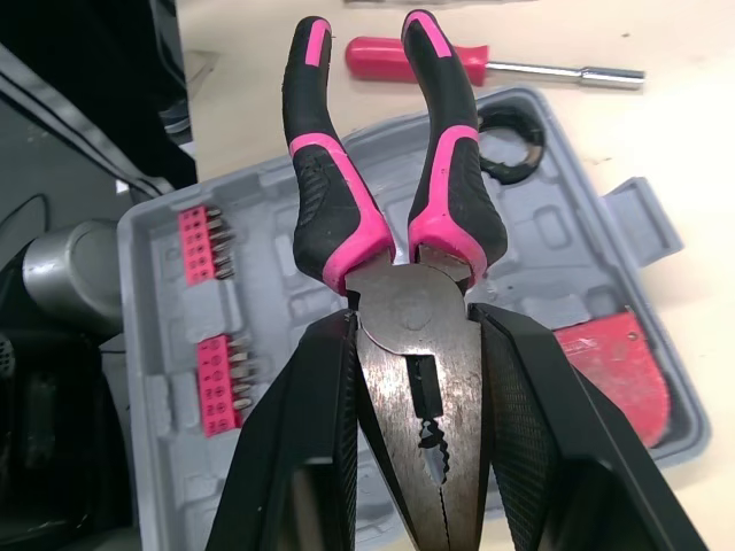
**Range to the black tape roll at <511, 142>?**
25.1 centimeters

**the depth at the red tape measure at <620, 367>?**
19.5 centimeters

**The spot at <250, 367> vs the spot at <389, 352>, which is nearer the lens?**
the spot at <389, 352>

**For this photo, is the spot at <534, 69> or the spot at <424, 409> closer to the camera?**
the spot at <424, 409>

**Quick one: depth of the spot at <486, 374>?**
8.3 centimeters

